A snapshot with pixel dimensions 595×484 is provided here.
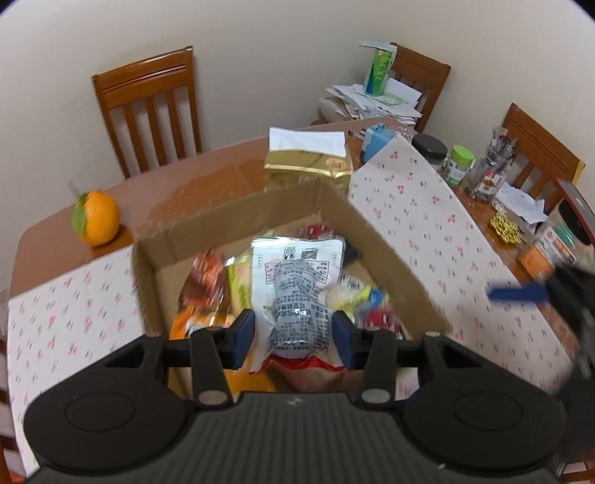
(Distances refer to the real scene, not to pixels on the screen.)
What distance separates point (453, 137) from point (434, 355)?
134.8 centimetres

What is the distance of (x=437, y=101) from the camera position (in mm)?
1067

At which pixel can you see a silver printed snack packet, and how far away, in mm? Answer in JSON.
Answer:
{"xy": [298, 287], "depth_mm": 153}

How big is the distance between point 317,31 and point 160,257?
119.3cm

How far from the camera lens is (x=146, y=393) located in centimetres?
5.6

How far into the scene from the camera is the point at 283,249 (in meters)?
0.172

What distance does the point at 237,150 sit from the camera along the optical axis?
0.519m

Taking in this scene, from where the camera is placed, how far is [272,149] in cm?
41.8

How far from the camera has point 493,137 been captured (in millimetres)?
392

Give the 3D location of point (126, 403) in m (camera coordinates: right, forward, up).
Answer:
(-0.041, 0.051, -0.037)

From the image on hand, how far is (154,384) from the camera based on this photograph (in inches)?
2.34

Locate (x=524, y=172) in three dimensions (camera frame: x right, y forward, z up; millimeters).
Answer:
(900, 771, 304)

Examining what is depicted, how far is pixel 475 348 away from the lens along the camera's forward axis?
285 millimetres

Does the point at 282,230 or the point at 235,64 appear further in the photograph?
the point at 235,64

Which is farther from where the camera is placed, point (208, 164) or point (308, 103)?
point (308, 103)

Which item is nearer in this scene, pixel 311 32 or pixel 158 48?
pixel 158 48

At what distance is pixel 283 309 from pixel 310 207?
10.25 inches

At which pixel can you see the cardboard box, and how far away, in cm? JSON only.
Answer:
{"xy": [387, 253], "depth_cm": 28.7}

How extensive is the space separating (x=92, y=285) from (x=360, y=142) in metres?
0.576

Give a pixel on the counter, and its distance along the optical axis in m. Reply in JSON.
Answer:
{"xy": [428, 209], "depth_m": 0.436}
